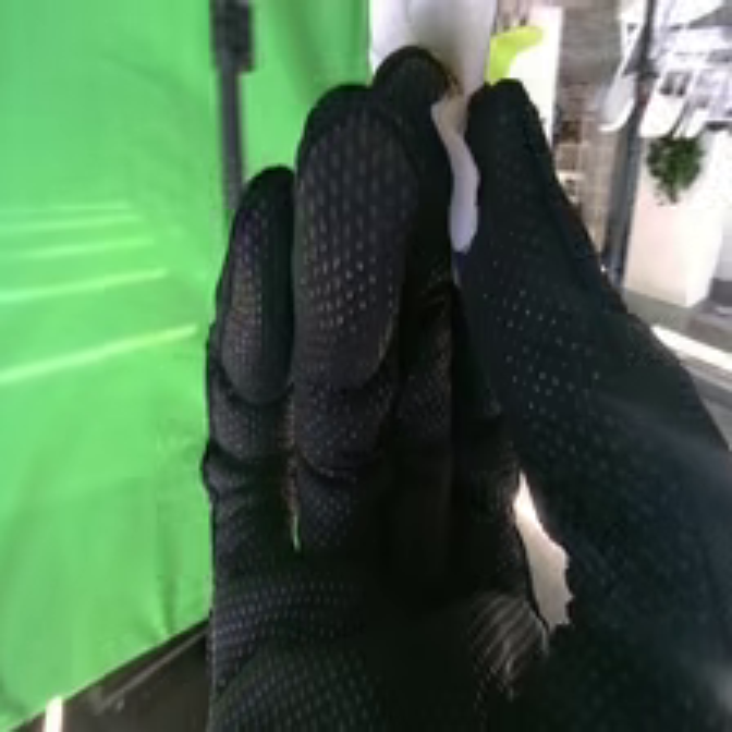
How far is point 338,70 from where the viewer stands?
46.31 inches

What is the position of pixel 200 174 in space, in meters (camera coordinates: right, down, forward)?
(-0.464, -0.293, 1.011)

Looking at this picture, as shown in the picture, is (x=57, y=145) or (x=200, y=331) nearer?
(x=57, y=145)

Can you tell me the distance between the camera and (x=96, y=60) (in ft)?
2.773

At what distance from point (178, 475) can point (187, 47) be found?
68.1 cm

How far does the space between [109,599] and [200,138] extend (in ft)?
2.582

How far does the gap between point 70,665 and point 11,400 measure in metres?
0.459

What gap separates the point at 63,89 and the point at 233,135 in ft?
2.625

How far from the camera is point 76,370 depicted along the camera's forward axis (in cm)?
91.5

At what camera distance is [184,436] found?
110.5 cm

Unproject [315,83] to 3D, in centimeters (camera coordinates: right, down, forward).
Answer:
(-16.8, -49.0, 114.3)

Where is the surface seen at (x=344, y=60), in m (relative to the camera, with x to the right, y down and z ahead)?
(-0.080, -0.549, 1.183)

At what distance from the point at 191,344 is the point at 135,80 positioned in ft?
1.323

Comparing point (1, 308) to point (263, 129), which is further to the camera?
point (263, 129)

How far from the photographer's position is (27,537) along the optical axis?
91.6 centimetres

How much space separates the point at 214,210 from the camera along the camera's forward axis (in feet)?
3.430

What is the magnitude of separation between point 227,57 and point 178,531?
106.6cm

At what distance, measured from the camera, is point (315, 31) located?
3.659 ft

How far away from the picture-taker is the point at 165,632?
1181 millimetres

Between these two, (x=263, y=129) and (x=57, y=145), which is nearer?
(x=57, y=145)

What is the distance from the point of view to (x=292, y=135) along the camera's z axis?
113.1 centimetres
